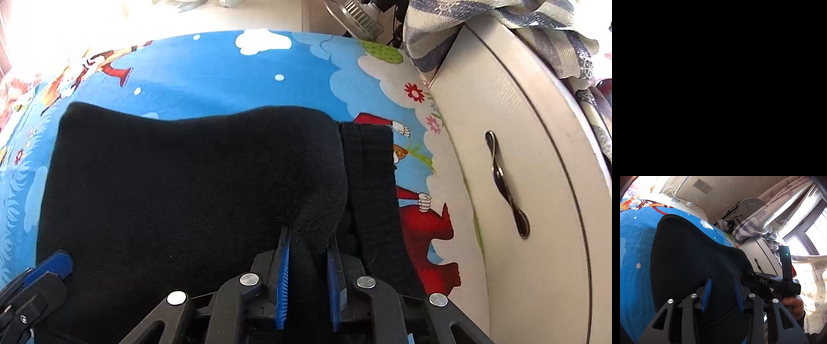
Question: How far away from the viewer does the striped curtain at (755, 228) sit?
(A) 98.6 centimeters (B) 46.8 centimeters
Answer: B

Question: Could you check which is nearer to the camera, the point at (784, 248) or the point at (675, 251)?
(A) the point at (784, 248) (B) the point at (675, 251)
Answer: B

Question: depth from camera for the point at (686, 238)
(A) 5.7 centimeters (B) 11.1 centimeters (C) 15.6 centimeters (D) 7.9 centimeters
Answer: C

